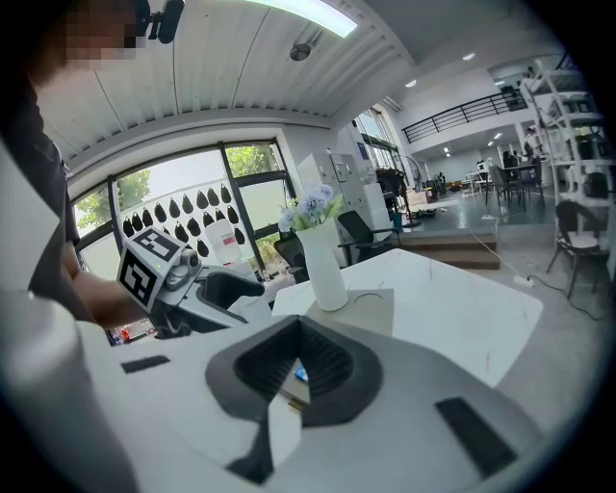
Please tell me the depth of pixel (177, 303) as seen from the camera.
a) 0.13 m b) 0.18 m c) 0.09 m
a
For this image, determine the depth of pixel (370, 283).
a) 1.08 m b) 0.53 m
b
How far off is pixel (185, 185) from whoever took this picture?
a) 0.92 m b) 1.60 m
b
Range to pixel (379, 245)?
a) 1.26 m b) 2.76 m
a
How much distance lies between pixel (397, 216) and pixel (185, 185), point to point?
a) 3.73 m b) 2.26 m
a
